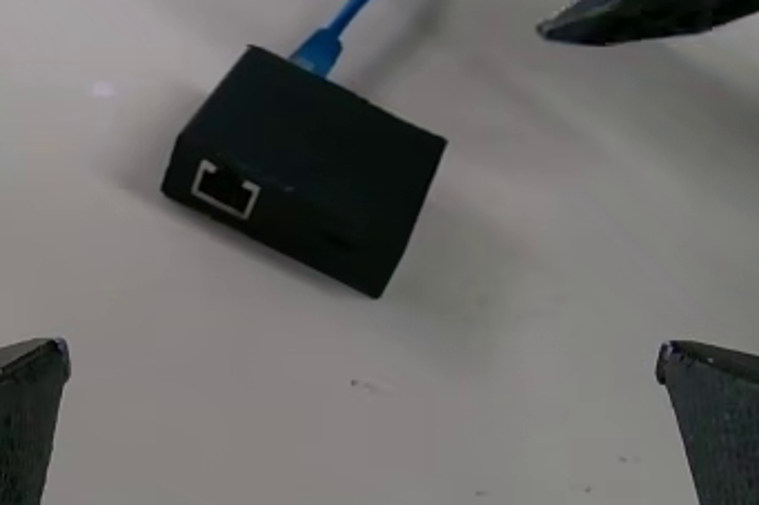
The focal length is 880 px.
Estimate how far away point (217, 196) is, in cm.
19.4
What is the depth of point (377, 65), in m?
0.250
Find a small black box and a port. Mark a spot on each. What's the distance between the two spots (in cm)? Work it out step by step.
Small black box: at (292, 161), depth ~ 19.4 cm
Port: at (219, 185), depth ~ 19.2 cm
Offset in the image plane ~ 1.7 cm
Depth offset = 19.4 - 19.2 = 0.2 cm
Total distance = sqrt(offset in the image plane**2 + depth offset**2) = sqrt(1.7**2 + 0.2**2) = 1.7 cm
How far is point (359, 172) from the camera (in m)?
0.198
